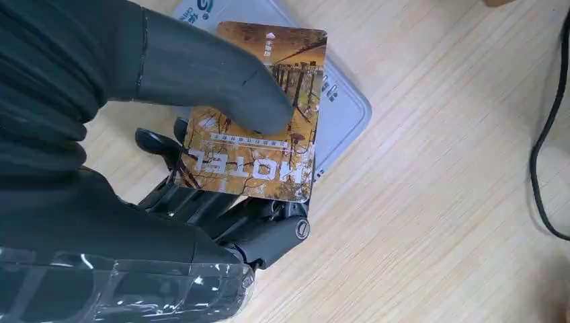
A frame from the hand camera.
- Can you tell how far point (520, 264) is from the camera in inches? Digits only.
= 10.2
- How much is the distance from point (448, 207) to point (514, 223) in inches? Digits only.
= 2.6
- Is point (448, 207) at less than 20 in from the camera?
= yes
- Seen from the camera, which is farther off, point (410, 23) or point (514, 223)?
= point (514, 223)
